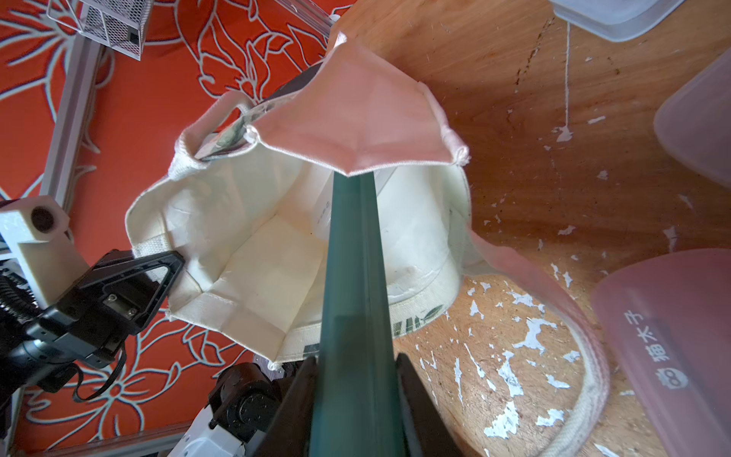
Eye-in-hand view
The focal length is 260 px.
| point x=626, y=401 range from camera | 163 mm |
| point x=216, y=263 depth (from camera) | 290 mm |
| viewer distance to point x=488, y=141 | 270 mm |
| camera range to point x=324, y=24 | 713 mm |
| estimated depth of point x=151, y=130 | 533 mm |
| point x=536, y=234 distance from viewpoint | 219 mm |
